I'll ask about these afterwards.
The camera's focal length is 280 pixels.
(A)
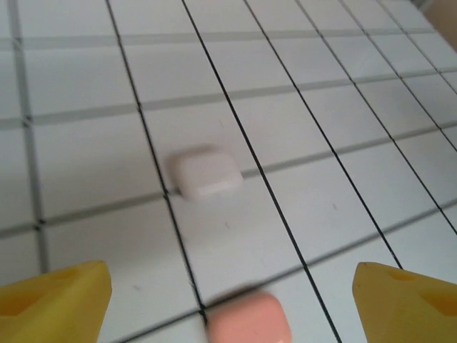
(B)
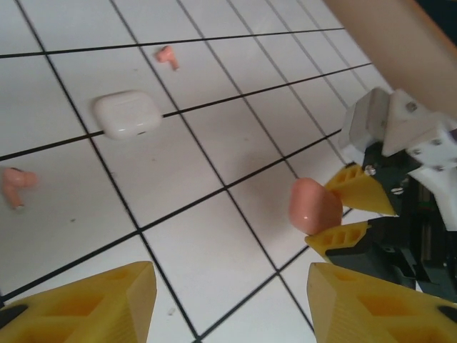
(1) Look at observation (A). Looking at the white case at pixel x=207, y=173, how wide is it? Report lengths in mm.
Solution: 62 millimeters wide.
